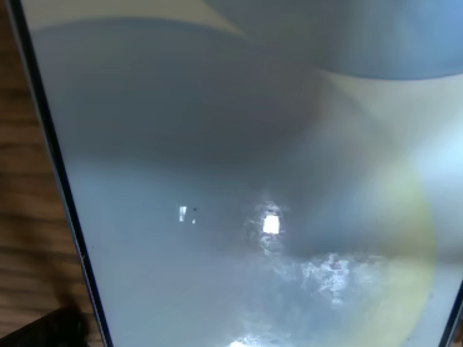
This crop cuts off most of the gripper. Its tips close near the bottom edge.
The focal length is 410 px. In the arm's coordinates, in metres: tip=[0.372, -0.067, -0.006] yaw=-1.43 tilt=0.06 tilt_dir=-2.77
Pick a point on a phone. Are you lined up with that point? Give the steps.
Phone: at (287, 104)
Spot straight below the gripper: (277, 331)
Offset right in the picture ≈ 0.001 m
Offset up in the picture ≈ 0.056 m
Picture right, in the arm's axes = (cos(yaw), sin(yaw)) = (cos(-1.43), sin(-1.43)) = (0.140, -0.990)
Picture up, in the arm's axes = (-sin(yaw), cos(yaw)) = (0.990, 0.140)
Move = offset right × picture right + offset up × picture up = 0.001 × (0.140, -0.990) + 0.056 × (0.990, 0.140) = (0.056, 0.007) m
New position = tip + move = (0.372, -0.067) + (0.056, 0.007) = (0.428, -0.060) m
Length of the move = √(0.056² + 0.007²) = 0.056 m
Lined up (within 0.02 m)? 0.056 ≥ 0.02, so no
